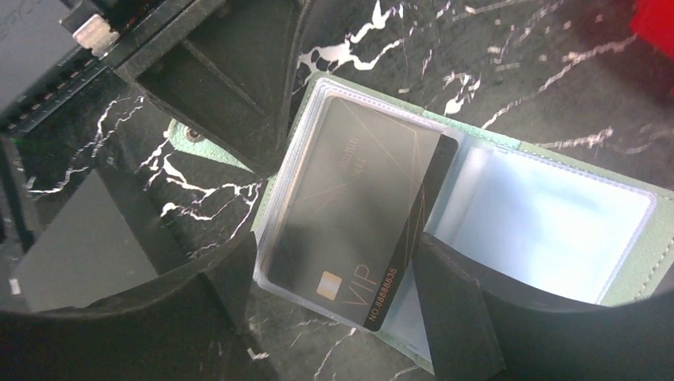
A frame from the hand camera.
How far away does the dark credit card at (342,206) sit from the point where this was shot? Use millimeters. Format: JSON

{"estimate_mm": 152}

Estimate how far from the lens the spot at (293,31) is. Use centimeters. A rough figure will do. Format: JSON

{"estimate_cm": 13}

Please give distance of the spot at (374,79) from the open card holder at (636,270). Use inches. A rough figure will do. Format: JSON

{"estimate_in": 5}

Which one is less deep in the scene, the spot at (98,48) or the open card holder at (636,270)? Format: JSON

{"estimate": "spot at (98,48)"}

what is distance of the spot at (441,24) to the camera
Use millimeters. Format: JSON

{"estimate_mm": 155}

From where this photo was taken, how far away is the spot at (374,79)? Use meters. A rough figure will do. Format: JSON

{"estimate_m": 0.16}

